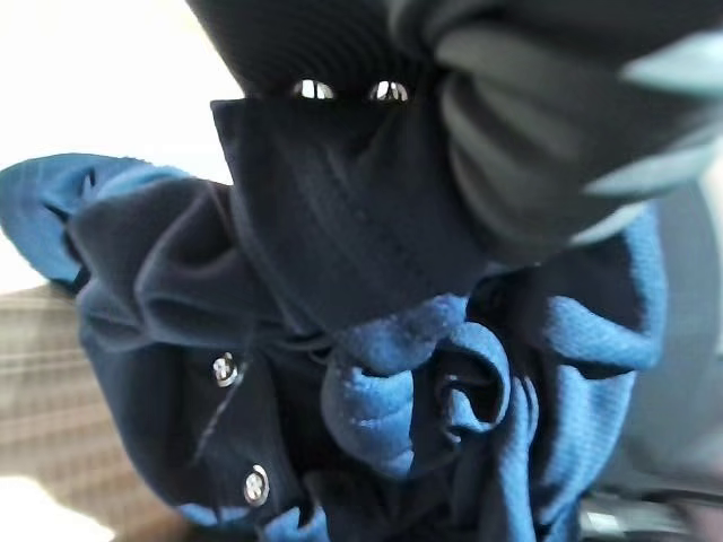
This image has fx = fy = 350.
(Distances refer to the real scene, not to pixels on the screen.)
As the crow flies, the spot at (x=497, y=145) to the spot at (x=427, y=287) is 27 millimetres.
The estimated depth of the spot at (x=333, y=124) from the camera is 67 millimetres.
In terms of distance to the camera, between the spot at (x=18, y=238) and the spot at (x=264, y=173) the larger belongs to the spot at (x=18, y=238).
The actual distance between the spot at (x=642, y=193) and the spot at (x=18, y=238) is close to 216 millimetres.
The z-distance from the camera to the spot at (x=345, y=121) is 67 millimetres.
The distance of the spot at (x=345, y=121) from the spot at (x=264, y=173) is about 18 millimetres.
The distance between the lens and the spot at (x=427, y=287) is 67 millimetres.
